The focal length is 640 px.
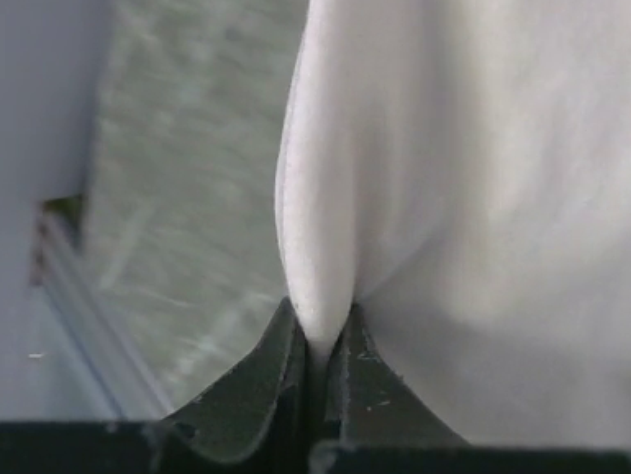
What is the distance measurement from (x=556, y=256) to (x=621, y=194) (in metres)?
0.020

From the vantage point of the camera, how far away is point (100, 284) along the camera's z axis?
1.362 feet

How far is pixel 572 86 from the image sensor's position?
140 mm

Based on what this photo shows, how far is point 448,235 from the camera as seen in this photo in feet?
0.501

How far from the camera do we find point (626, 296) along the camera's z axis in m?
0.139

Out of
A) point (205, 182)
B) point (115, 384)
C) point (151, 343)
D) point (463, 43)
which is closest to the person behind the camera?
point (463, 43)

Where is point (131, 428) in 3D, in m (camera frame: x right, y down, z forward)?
(-0.010, 0.011, 0.036)

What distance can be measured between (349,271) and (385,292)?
1.9cm

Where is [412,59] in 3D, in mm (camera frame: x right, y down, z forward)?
(23, -42, 150)

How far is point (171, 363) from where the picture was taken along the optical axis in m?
0.359

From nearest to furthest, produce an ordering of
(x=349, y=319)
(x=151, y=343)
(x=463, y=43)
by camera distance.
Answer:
(x=349, y=319), (x=463, y=43), (x=151, y=343)

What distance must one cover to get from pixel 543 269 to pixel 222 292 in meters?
0.186

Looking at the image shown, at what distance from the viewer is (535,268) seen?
14.7cm

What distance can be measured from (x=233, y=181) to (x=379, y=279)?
5.59 inches

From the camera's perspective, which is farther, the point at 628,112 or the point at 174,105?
the point at 174,105

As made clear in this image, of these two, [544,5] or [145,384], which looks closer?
[544,5]

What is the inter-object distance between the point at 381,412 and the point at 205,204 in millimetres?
228

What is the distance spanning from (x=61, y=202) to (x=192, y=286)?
185mm

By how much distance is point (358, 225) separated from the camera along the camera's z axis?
5.57 inches

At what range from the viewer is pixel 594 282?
0.465ft

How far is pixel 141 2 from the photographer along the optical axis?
1.012 feet

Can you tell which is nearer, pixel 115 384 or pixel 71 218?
pixel 115 384

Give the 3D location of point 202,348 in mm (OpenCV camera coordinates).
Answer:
(-57, 57, 330)
